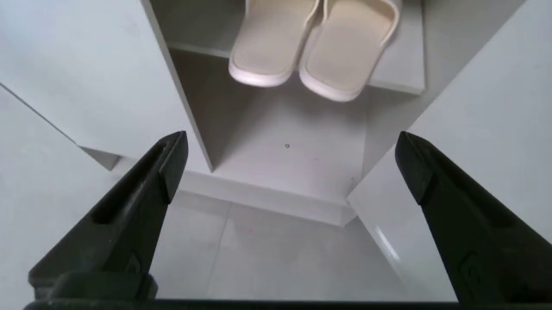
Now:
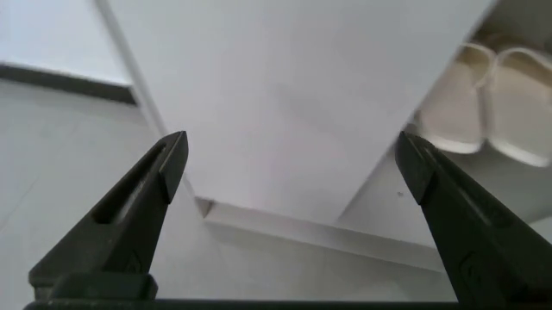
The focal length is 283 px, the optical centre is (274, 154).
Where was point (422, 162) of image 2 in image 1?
on the gripper
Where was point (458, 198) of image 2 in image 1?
on the gripper
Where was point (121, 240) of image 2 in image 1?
on the gripper
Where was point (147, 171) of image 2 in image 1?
on the gripper
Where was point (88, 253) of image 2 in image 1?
on the gripper
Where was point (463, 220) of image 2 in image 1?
on the gripper
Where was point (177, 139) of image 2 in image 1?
on the gripper
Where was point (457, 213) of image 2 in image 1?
on the gripper
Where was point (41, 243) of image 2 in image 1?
out of view
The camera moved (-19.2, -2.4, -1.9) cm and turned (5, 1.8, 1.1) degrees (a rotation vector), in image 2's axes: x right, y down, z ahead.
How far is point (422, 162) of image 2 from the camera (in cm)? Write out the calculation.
In image 1: it moves with the camera, so can't triangulate
Depth by eye ≈ 10.4 cm
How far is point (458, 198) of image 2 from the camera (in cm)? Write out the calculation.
In image 1: it moves with the camera, so can't triangulate
Depth by eye ≈ 8.6 cm
